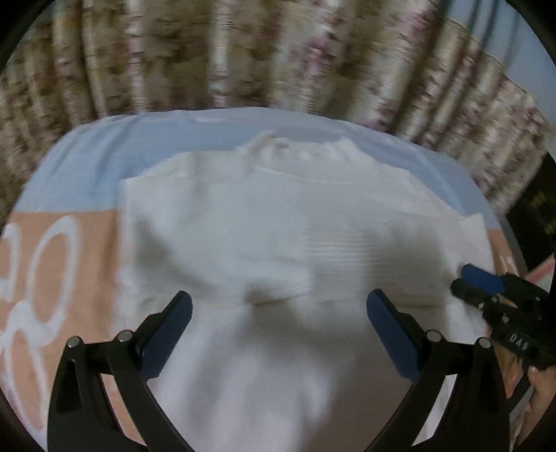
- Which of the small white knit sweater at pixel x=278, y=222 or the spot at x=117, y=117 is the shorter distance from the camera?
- The small white knit sweater at pixel x=278, y=222.
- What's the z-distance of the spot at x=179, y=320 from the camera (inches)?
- Approx. 3.5in.
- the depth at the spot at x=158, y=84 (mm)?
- Approx. 386mm.
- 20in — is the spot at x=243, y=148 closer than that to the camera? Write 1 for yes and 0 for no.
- 1
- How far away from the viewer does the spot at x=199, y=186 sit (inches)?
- Approx. 8.5in.
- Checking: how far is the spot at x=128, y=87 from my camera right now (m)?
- Approx. 0.410m.
